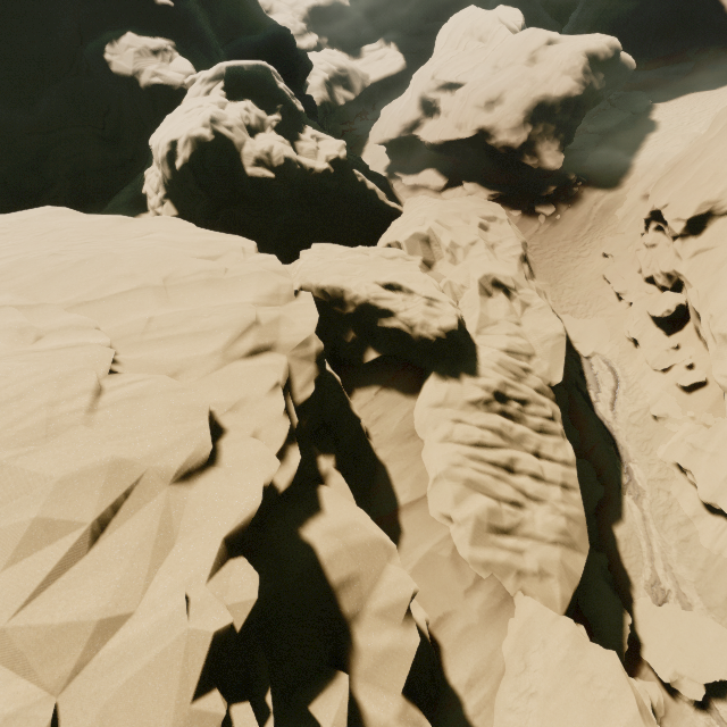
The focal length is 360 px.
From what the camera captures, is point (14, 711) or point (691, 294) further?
point (691, 294)

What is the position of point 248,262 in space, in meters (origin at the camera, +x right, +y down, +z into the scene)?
(-3.29, -2.87, 10.38)

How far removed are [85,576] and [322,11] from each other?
2329 inches

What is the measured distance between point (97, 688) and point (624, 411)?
17.6 m

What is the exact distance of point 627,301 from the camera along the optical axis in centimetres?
1783

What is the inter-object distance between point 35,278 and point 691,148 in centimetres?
2980

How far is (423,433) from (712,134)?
23.6m

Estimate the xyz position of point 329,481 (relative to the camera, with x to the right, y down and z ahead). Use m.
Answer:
(-0.73, 2.57, 7.95)

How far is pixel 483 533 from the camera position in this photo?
9.63 metres

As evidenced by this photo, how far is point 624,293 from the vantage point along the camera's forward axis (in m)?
18.0

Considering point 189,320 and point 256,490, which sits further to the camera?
point 189,320

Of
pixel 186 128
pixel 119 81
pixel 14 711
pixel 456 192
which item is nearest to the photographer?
pixel 14 711

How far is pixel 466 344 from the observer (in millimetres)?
12250

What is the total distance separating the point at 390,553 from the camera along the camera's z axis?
23.5ft

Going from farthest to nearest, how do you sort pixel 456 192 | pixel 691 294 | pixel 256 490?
pixel 456 192
pixel 691 294
pixel 256 490

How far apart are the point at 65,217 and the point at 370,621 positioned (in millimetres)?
12861

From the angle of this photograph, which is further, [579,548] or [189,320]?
[579,548]

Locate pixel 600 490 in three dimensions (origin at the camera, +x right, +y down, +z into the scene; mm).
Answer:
(8536, 4565, 13102)

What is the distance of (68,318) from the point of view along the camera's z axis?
7.29 m

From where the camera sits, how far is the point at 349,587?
6.43 metres

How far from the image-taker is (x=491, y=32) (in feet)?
90.6

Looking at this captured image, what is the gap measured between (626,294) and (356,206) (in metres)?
14.2

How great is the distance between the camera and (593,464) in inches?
551
